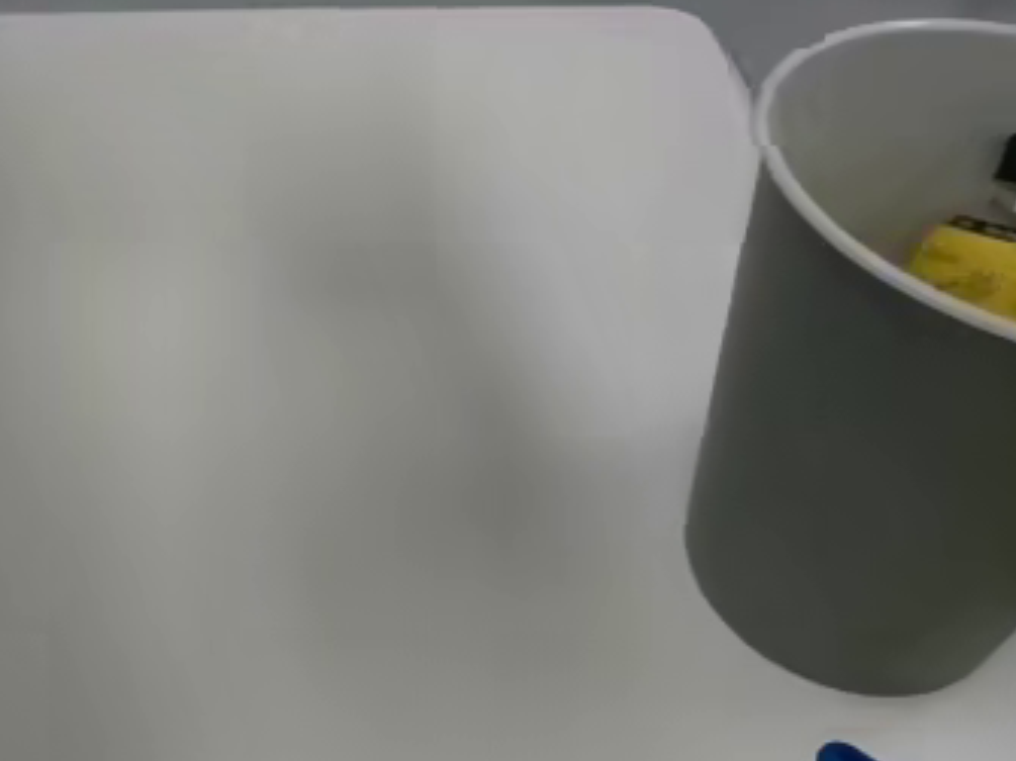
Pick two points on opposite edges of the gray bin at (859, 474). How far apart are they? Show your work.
Real span ≈ 28.3 cm
Edges: (900, 25), (900, 692)
Span in the image = 692 − 25 = 667 px
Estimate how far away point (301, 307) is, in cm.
69.4
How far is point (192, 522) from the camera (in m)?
0.581
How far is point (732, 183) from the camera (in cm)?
80.1
